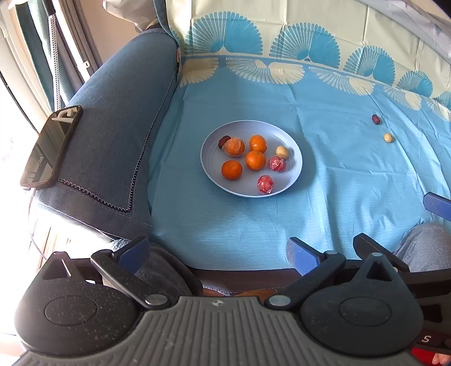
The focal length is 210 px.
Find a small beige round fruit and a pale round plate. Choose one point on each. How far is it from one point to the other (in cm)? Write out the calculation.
Small beige round fruit: at (282, 151), depth ≈ 40.1 cm
Pale round plate: at (213, 156), depth ≈ 41.3 cm
Offset across the image ≈ 13.7 cm
Depth offset = 41.3 − 40.1 = 1.2 cm
Straight-line distance = √(offset across the image² + depth offset²) = √(13.7² + 1.2²) = 13.8 cm
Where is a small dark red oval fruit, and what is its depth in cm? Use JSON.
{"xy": [226, 137], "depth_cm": 42.9}
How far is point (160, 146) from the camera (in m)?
0.443
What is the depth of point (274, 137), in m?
0.435
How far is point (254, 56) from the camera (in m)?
0.619
